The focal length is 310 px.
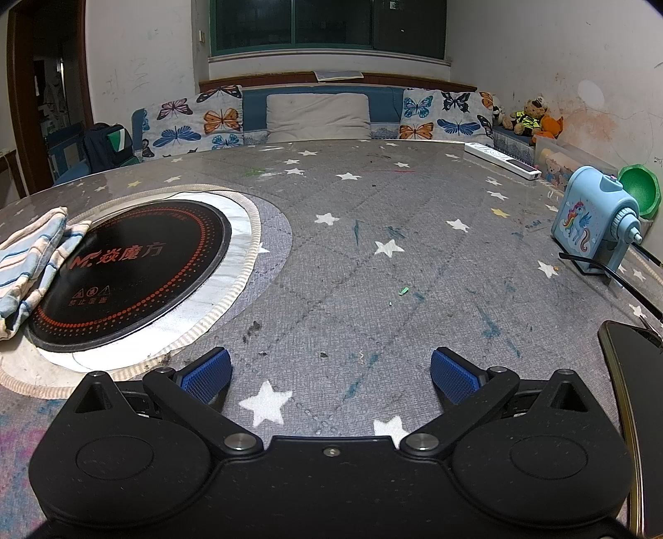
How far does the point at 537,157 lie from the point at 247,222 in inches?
63.68

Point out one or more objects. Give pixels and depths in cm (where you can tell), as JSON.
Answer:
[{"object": "white remote", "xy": [504, 159], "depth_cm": 45.5}, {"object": "plain beige pillow", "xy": [318, 114], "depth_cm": 154.2}, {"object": "green bowl", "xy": [640, 193]}, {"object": "blue pencil sharpener", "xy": [596, 223], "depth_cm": 19.0}, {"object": "dark phone", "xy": [633, 394]}, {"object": "dark window", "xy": [327, 25]}]

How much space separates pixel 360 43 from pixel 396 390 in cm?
281.6

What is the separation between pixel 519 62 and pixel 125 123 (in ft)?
8.490

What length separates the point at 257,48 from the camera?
194.0 cm

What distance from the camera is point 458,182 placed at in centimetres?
36.9

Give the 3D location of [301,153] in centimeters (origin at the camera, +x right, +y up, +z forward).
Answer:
(-5.0, 19.4, 46.0)

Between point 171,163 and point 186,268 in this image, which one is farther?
point 171,163

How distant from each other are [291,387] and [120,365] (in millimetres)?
105

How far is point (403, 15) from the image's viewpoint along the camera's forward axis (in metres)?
1.914

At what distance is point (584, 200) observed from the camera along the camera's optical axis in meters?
0.205

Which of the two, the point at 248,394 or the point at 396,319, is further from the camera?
the point at 396,319

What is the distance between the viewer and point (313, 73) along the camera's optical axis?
172.9 cm

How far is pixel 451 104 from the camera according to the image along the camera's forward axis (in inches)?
61.51

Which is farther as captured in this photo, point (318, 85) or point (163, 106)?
point (318, 85)

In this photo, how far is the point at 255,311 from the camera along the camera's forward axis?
0.601 ft

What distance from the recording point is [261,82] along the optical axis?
5.487 ft

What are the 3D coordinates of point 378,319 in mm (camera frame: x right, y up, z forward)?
(27, -25, 179)
